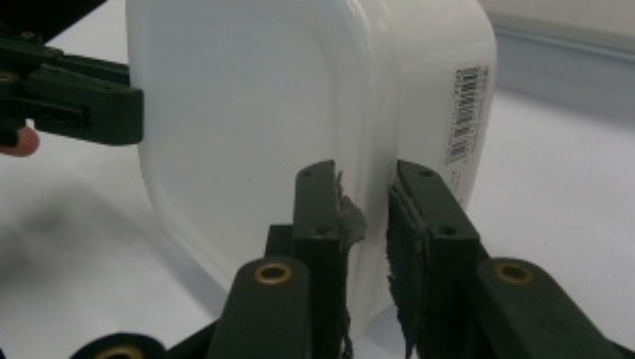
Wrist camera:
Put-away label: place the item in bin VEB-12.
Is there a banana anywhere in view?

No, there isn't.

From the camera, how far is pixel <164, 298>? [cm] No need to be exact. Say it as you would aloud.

Twenty-two centimetres.

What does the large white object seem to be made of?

It seems to be made of smooth white plastic.

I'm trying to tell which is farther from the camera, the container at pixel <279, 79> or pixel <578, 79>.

Pixel <578, 79>.

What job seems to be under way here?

Handling a white container with grippers

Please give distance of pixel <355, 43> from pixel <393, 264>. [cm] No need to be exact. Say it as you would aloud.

Five centimetres.

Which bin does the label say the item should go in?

Bin VEB-12

